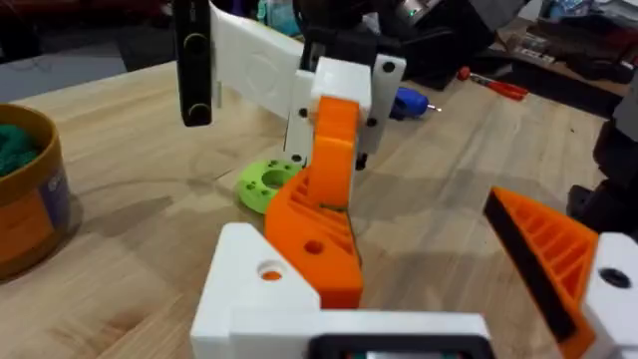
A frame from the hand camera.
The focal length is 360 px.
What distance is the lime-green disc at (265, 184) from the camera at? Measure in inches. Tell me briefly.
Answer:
Depth: 17 inches.
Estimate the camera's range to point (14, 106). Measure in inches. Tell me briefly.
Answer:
Around 13 inches.
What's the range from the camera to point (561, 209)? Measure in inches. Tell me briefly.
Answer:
The camera is 20 inches from point (561, 209).
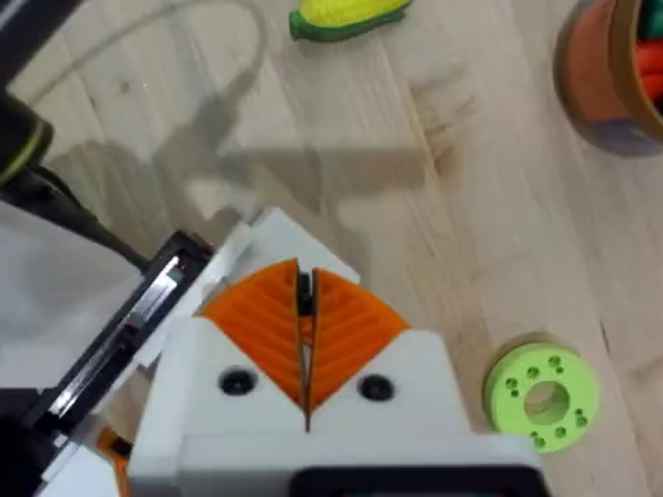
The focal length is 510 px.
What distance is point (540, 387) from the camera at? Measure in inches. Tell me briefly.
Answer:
Depth: 17 inches.
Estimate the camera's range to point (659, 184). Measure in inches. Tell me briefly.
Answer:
Around 17 inches.
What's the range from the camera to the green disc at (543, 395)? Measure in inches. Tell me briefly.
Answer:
The camera is 17 inches from the green disc at (543, 395).
